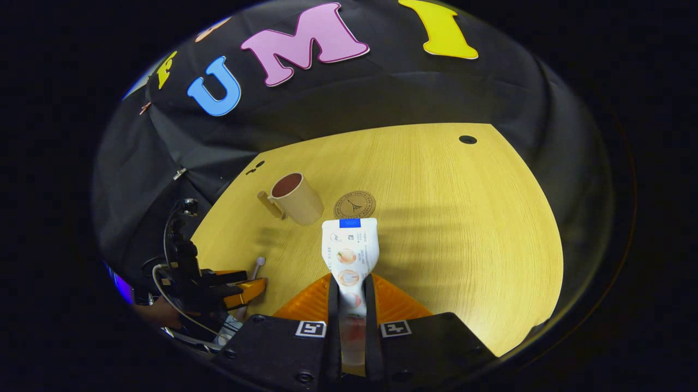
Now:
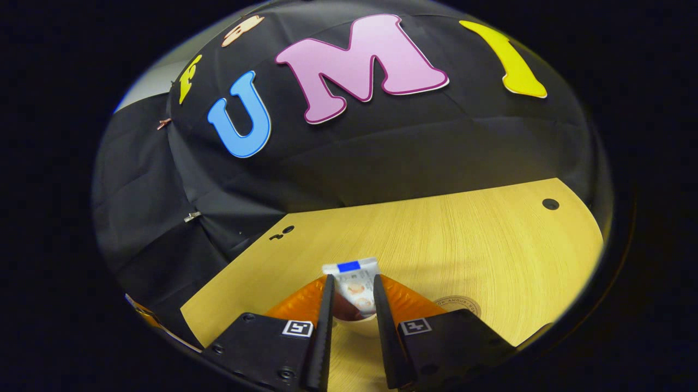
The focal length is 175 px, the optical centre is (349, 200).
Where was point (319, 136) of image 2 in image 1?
[276, 93]
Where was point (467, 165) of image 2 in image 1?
[390, 107]
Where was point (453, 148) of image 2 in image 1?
[376, 95]
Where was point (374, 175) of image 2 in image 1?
[319, 117]
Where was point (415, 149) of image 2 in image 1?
[346, 97]
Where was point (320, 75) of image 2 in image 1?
[274, 54]
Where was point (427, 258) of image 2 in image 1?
[346, 168]
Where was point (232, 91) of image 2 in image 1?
[207, 72]
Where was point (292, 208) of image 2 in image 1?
[261, 147]
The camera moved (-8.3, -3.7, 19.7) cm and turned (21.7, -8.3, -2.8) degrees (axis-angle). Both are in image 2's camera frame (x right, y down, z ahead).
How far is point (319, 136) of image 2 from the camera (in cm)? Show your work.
Match in image 1: (276, 93)
Lens distortion: too large to triangulate
Depth by eye ≈ 44.8 cm
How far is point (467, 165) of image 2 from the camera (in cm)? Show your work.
Match in image 1: (390, 107)
Lens distortion: too large to triangulate
Depth by eye ≈ 38.1 cm
